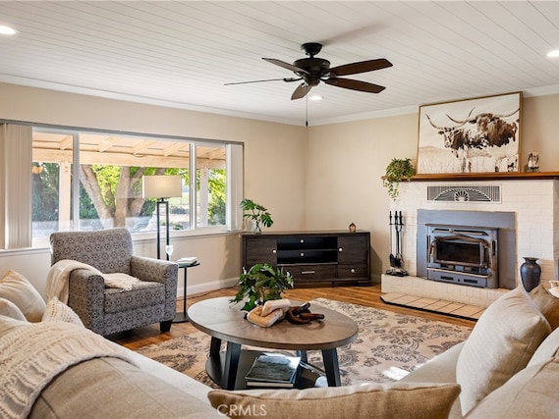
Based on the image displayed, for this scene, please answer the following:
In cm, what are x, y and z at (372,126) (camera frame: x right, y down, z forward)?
(134, -120, 618)

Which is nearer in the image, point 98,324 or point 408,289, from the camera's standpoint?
point 98,324

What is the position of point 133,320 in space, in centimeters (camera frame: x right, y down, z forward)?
(-126, 96, 378)

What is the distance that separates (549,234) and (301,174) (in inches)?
142

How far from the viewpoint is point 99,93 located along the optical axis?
474cm

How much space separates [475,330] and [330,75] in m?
2.27

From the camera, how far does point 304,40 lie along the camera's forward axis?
3.18 meters

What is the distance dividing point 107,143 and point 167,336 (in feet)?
7.74

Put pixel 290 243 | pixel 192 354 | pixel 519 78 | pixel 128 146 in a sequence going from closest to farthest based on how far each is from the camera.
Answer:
pixel 192 354, pixel 519 78, pixel 128 146, pixel 290 243

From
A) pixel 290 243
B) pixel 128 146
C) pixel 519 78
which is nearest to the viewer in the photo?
pixel 519 78

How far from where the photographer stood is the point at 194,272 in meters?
5.62

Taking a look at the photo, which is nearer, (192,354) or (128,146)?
(192,354)

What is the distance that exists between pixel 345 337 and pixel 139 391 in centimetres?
171

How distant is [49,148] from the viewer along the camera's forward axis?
14.9 ft

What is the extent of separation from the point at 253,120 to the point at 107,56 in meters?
2.86

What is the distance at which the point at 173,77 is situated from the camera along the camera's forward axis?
4.17 meters

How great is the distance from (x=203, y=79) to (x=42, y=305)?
2849 millimetres

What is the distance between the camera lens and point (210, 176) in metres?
5.94

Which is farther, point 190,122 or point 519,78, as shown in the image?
point 190,122

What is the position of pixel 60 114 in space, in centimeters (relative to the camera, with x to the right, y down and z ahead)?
(-224, -98, 450)

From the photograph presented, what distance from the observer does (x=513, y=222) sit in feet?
15.6

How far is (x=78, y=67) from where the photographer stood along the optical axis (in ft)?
12.7

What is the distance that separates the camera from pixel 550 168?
15.3 feet
